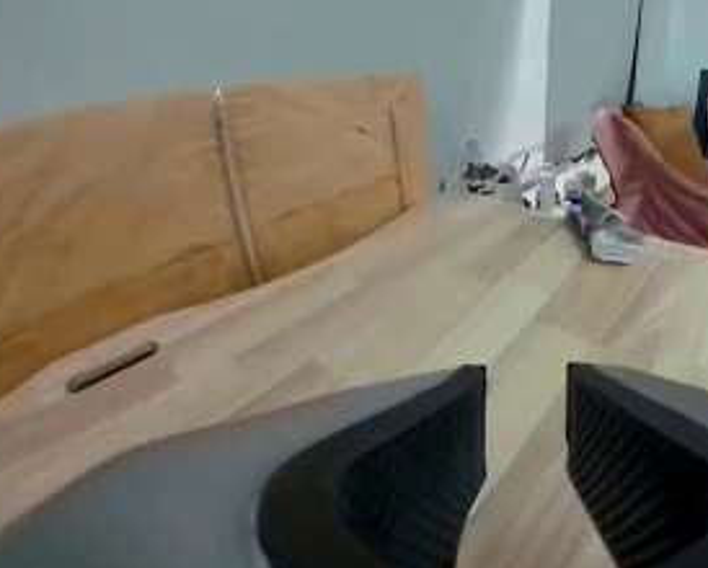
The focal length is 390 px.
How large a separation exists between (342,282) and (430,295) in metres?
0.13

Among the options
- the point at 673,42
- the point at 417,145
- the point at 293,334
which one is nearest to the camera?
the point at 293,334

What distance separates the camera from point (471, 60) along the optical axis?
1.14 meters

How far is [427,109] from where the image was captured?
43.79 inches

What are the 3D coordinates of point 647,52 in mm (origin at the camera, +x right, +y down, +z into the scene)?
(2178, -1794, 2071)

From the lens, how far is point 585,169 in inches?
61.16

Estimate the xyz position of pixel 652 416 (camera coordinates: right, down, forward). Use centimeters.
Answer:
(5.7, 3.2, 6.6)

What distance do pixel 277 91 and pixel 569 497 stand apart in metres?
0.60

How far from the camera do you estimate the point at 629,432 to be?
0.07m

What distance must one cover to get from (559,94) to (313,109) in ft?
5.03

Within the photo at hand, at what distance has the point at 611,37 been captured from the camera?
1747 millimetres

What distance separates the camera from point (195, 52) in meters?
0.68

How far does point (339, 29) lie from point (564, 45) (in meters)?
1.32

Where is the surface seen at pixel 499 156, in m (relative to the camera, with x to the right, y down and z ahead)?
(0.560, -0.507, 1.437)

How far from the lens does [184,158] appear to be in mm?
524

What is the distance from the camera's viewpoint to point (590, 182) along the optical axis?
5.116 feet

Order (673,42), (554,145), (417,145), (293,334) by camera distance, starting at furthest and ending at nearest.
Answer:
(673,42) → (554,145) → (417,145) → (293,334)

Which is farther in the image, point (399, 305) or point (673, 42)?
point (673, 42)

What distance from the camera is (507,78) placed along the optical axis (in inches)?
50.58

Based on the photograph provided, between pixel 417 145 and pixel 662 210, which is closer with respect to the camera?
pixel 417 145

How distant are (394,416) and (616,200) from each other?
1.73 metres

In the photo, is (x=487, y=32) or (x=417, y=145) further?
(x=487, y=32)

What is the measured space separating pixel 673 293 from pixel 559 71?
5.201ft
